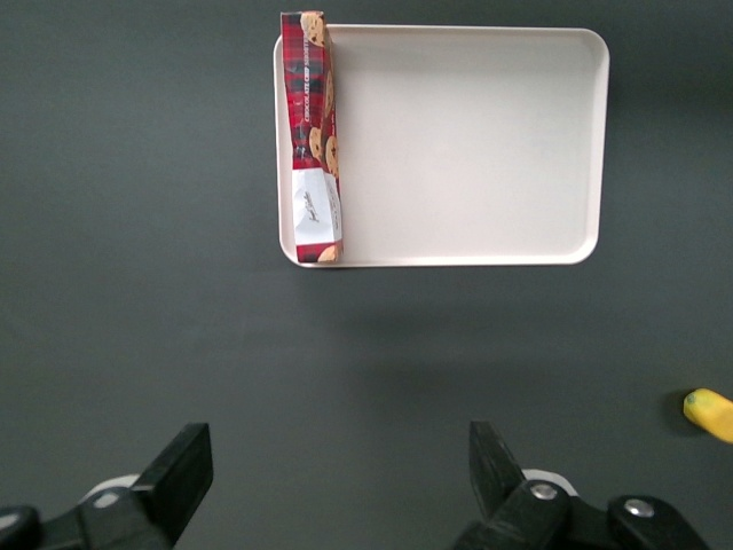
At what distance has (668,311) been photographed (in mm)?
536

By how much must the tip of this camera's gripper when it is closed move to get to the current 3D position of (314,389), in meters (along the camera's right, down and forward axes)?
(-0.053, 0.075, 0.363)

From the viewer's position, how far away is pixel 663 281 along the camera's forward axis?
53.0 centimetres

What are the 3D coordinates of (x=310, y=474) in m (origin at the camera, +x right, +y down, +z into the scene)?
(-0.072, 0.237, 0.541)

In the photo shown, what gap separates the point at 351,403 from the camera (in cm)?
53.1

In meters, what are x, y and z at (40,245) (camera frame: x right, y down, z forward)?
(-0.360, -0.039, 0.483)

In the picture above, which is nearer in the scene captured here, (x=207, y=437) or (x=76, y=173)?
(x=207, y=437)

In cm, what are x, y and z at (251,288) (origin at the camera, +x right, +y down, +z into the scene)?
(-13.4, 0.8, 50.2)

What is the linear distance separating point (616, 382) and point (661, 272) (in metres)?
0.144

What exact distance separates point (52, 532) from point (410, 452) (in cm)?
48.6

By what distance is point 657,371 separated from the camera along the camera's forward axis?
548 millimetres

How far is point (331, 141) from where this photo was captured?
18.13 inches

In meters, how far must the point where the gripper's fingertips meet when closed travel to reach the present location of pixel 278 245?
0.356

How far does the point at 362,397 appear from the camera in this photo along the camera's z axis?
531mm

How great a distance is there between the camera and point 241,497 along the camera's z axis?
54.1 centimetres

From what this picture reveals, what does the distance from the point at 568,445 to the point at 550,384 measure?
8.5 centimetres

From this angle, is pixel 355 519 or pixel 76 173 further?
pixel 355 519

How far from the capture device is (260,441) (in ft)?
1.745

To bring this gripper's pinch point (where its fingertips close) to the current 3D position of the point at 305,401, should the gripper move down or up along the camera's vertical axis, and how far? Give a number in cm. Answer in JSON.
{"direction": "down", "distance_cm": 9.1}

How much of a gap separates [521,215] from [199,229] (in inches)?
14.27

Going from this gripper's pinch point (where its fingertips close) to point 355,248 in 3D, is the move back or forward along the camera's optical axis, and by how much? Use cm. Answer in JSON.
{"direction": "forward", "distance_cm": 34.0}

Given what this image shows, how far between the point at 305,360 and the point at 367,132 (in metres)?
0.267

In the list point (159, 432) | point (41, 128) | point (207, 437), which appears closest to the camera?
point (207, 437)

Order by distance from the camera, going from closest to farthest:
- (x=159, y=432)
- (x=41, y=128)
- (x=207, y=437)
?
(x=207, y=437)
(x=41, y=128)
(x=159, y=432)

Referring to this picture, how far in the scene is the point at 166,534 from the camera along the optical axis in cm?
11.5

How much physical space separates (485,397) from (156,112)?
492 millimetres
